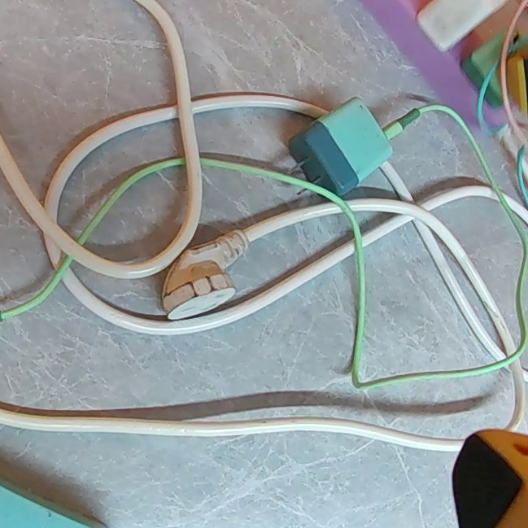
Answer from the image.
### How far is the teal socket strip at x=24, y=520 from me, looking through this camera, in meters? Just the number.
0.196

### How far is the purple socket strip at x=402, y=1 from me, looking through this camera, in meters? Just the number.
0.345

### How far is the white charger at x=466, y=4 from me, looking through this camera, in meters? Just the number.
0.309

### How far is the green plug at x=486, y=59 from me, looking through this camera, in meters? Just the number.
0.330

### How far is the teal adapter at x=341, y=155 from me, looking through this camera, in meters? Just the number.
0.289

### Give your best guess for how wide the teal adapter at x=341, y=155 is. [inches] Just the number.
2.0

